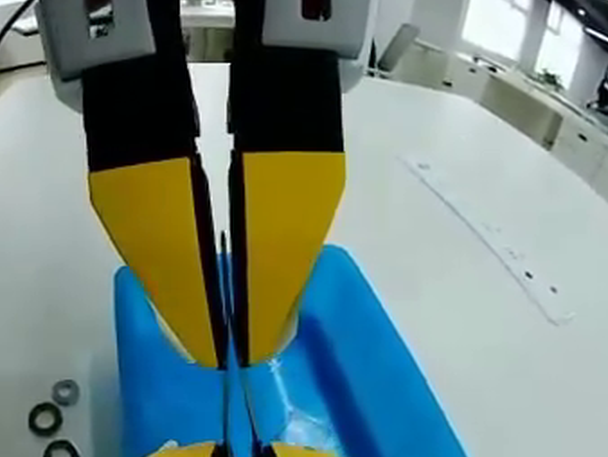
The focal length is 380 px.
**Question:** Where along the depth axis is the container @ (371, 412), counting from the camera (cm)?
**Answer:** 17.0 centimetres

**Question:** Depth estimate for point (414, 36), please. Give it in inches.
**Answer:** 80.3 inches

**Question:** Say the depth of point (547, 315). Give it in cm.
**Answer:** 28.9 centimetres

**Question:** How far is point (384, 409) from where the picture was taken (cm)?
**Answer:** 16.2 centimetres

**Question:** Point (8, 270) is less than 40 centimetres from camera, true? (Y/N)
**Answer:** Y

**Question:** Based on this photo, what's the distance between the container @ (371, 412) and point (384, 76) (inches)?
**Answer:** 89.3 inches

